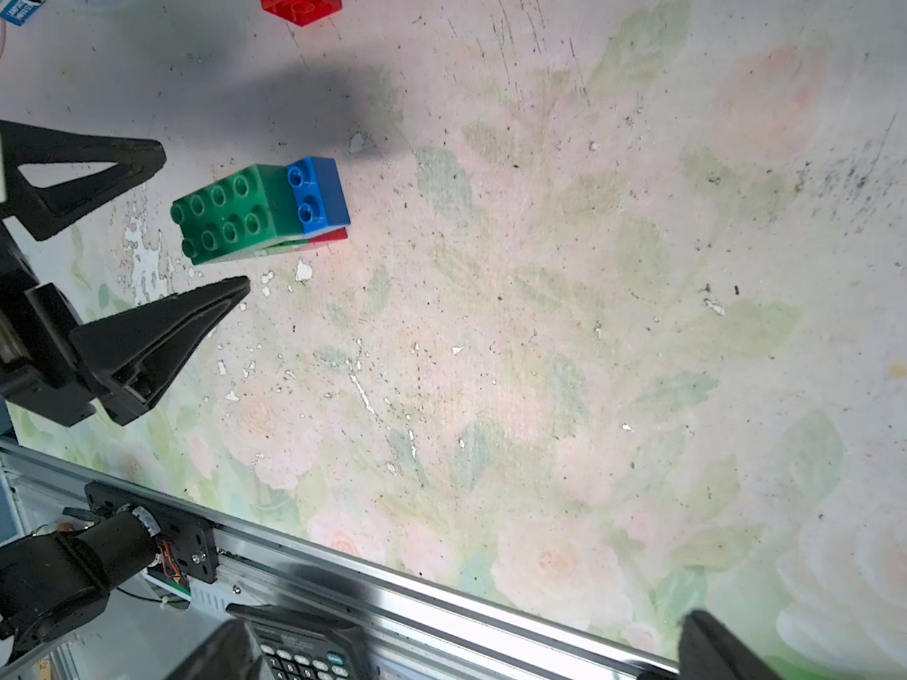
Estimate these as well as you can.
Is the green square brick seen at [235, 216] positioned less than 0.11m from the arm's fingertips? no
